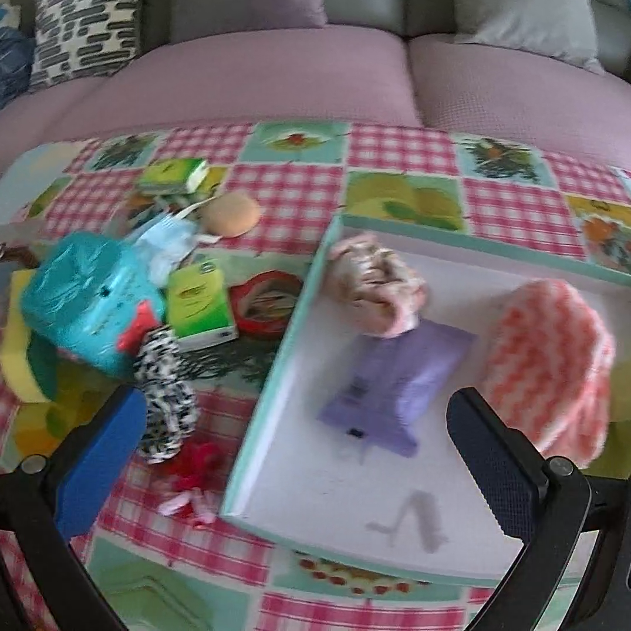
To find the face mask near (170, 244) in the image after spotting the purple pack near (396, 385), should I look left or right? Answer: Left
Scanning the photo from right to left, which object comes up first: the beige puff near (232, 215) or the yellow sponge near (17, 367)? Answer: The beige puff
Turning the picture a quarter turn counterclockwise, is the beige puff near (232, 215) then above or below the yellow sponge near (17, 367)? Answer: Above
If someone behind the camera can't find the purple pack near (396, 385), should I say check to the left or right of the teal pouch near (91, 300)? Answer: Right
